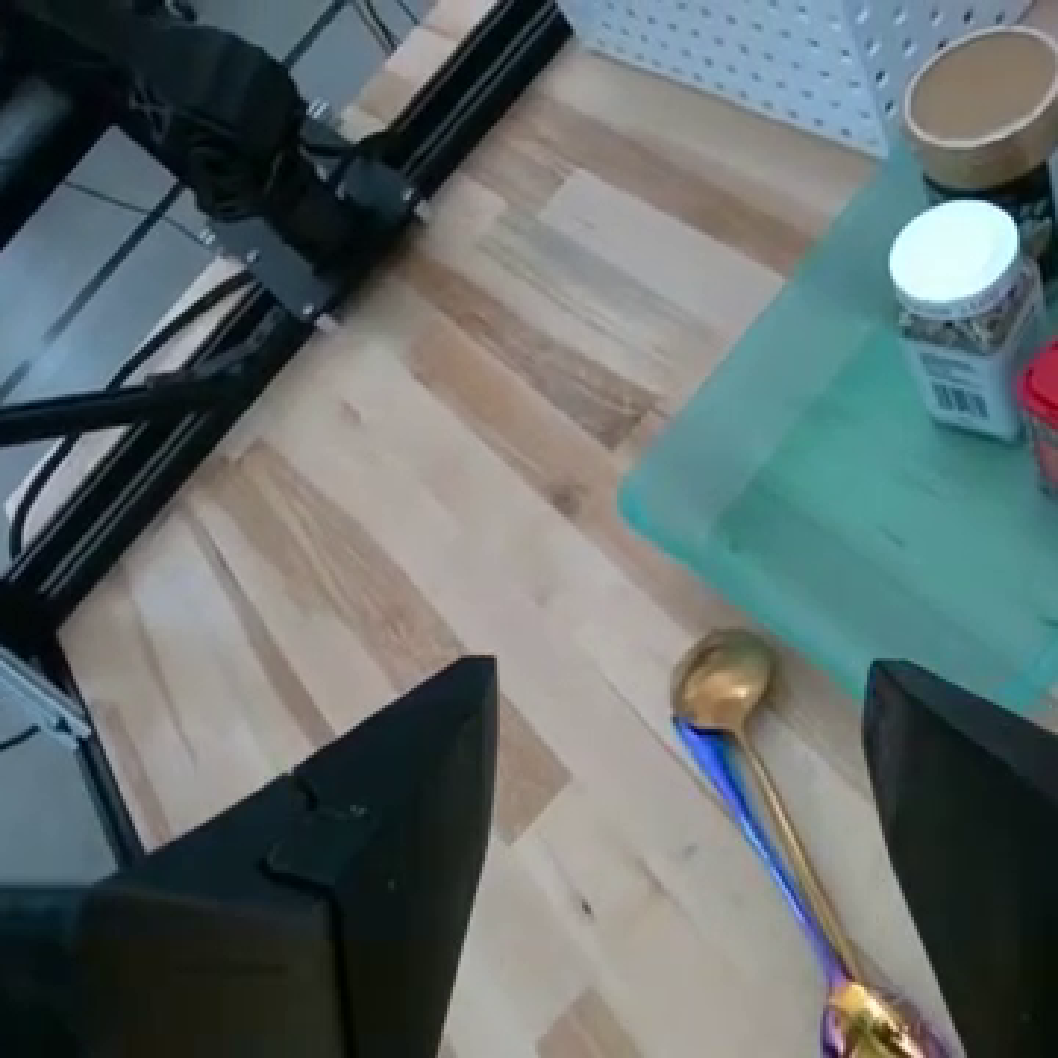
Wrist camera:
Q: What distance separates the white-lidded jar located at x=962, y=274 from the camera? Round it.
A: About 0.34 m.
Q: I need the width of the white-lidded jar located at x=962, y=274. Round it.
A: About 0.05 m.
